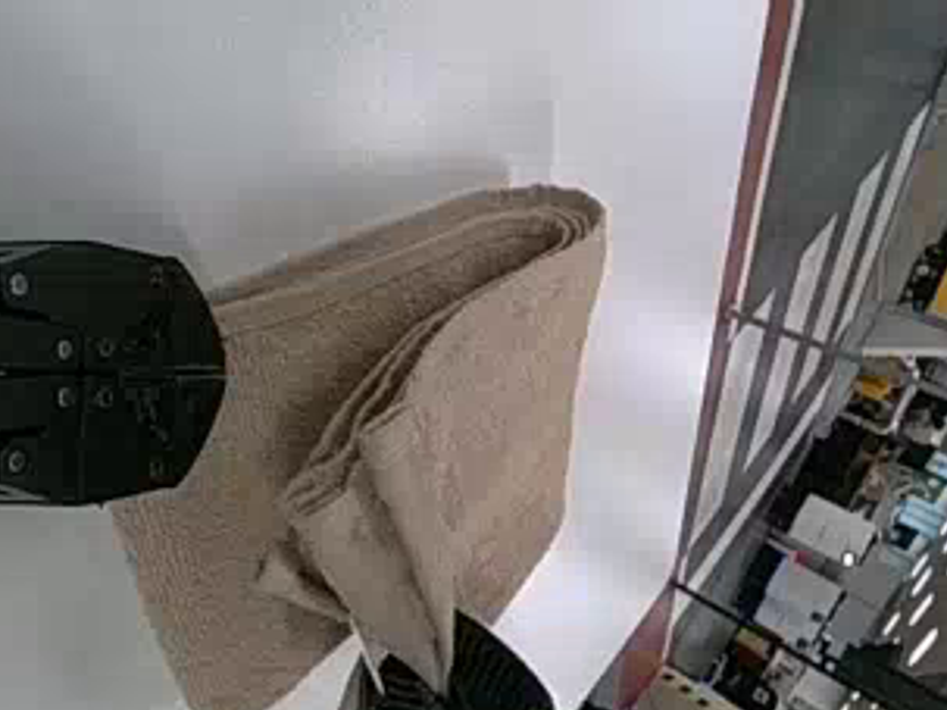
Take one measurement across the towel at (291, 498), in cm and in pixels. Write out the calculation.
Physical size ≈ 19.3 cm
Endpoints: (130, 556), (574, 397)
Size in the image = √((574 − 130)² + (556 − 397)²) = 472 px
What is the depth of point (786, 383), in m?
5.229
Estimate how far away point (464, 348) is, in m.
0.238
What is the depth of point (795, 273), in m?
4.065
